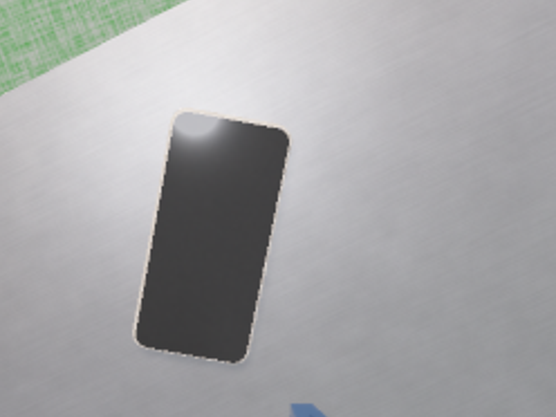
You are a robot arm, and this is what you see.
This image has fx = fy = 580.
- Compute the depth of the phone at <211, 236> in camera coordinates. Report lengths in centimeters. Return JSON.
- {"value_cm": 35.1}
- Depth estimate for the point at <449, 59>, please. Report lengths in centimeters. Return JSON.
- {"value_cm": 35.4}
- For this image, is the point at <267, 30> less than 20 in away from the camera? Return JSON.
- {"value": true}
